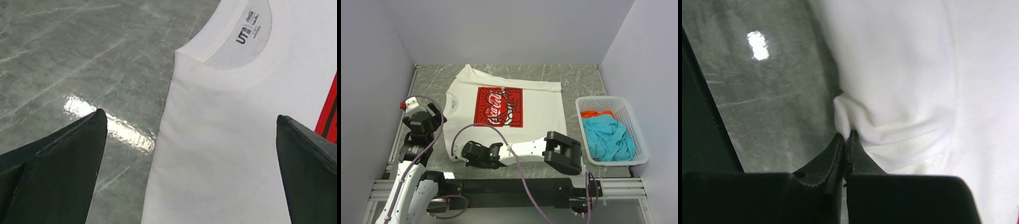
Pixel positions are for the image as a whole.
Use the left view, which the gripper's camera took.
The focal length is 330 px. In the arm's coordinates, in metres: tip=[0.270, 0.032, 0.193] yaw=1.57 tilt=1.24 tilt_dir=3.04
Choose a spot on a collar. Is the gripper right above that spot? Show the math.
Collar: pixel (247, 28)
Where the gripper would land: (144, 161)
Gap right in the image ≈ 0.107 m
Gap up in the image ≈ 0.156 m
Image right, in the arm's axes = (cos(yaw), sin(yaw)) = (cos(1.57), sin(1.57)) = (0.001, 1.000)
Image up, in the arm's axes = (-sin(yaw), cos(yaw)) = (-1.000, 0.001)
Move = gap right × image right + gap up × image up = 0.107 × (0.001, 1.000) + 0.156 × (-1.000, 0.001) = (-0.156, 0.107) m
New position = tip + move = (0.270, 0.032) + (-0.156, 0.107) = (0.114, 0.139) m
Length of the move = √((-0.156)² + 0.107²) = 0.189 m
Lined up (within 0.02 m)? 0.189 ≥ 0.02, so no
